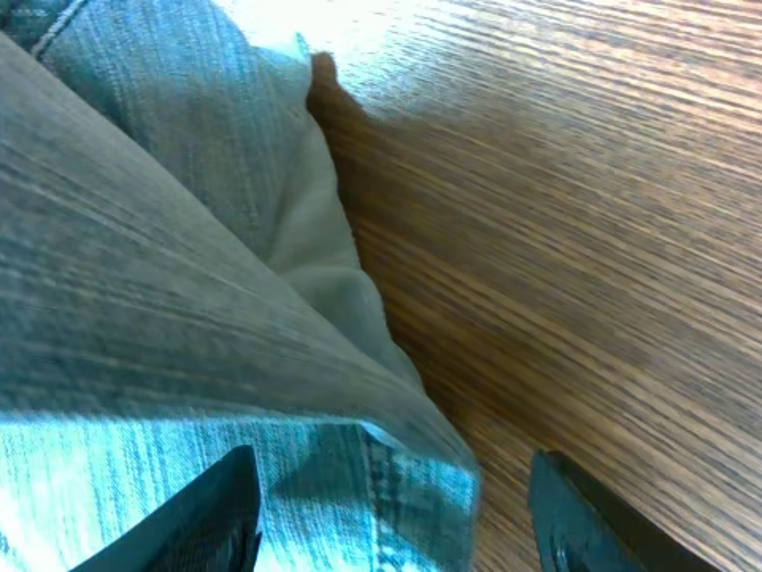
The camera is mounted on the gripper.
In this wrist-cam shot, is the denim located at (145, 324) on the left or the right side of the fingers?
left

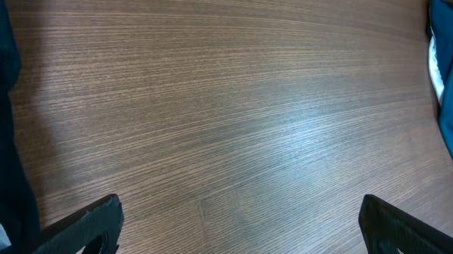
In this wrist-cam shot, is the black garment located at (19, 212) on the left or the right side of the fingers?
left

